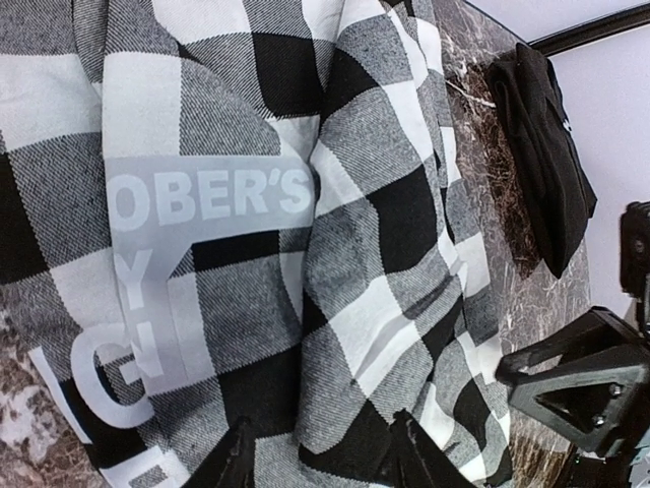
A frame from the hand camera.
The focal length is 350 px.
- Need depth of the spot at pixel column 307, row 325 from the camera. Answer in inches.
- 4.9 inches
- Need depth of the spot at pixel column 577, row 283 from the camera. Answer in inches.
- 16.8 inches
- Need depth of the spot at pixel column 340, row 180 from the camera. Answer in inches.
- 5.2 inches
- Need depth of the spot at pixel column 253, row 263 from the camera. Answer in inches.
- 4.7 inches
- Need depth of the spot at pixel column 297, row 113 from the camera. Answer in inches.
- 5.5 inches
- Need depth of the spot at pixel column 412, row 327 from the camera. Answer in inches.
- 5.9 inches
